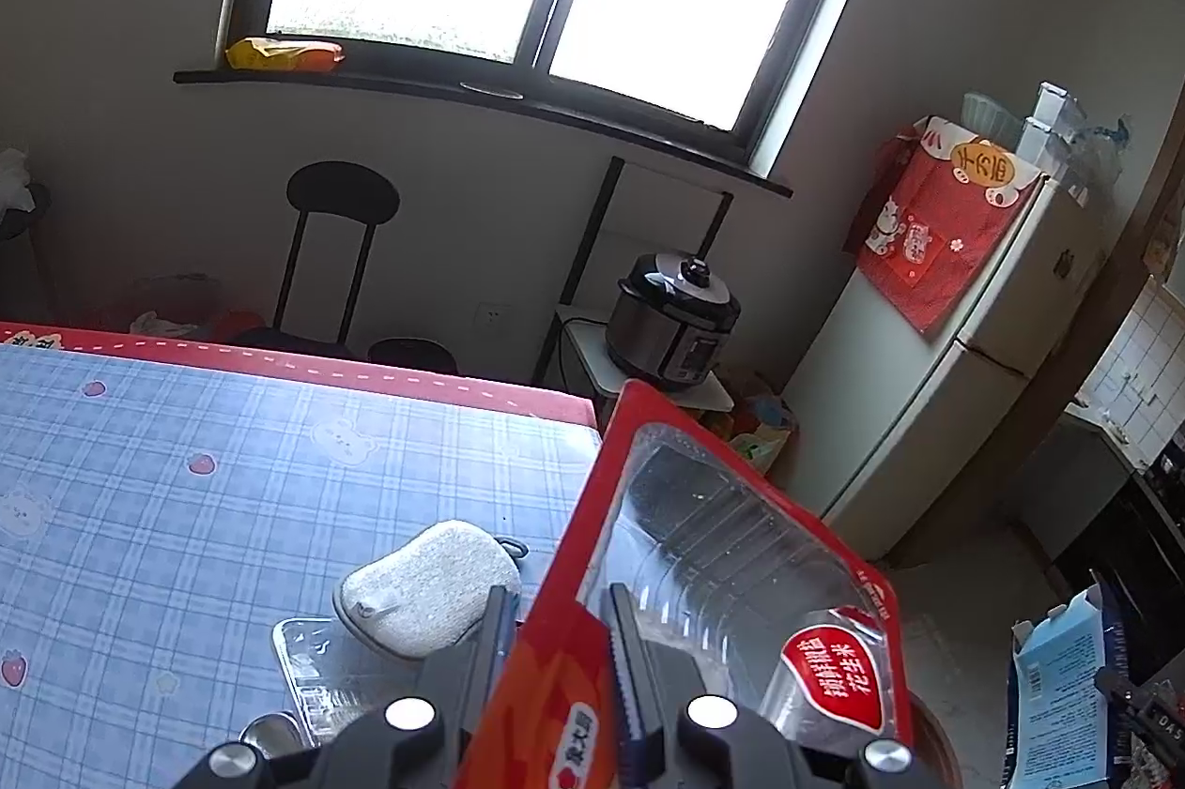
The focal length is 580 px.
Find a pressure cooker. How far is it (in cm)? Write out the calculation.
Position in the image: (673, 320)
Endpoints: (620, 295), (723, 344)
Apparent span = √((723 - 620)² + (344 - 295)²) = 114 px
True span ≈ 26.0 cm
Depth = focal length · true span / apparent span = 580 · 26.0 / 114 = 132.3 cm
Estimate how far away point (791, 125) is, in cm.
129.2
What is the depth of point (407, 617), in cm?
36.6
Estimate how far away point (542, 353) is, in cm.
166.7
